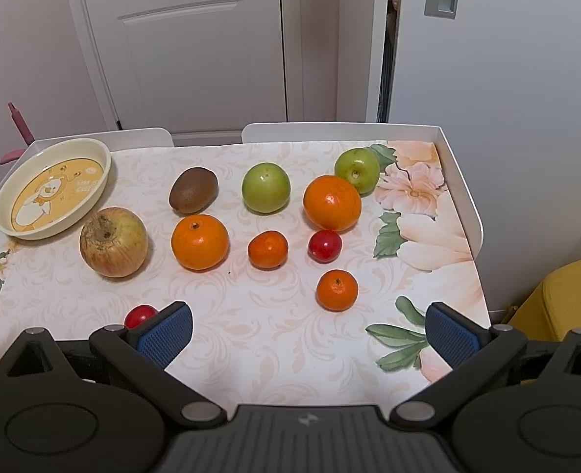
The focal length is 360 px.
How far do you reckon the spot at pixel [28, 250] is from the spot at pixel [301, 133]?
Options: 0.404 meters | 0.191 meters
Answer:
0.404 meters
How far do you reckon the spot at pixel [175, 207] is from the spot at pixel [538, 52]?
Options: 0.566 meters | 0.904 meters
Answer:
0.566 meters
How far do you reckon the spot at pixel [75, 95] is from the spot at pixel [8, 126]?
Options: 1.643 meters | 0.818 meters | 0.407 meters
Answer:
0.407 meters
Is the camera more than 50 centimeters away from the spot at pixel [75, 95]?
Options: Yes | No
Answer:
Yes
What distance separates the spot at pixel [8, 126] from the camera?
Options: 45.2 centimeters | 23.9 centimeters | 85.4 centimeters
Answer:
85.4 centimeters
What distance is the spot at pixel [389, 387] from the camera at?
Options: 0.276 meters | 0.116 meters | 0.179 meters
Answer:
0.276 meters
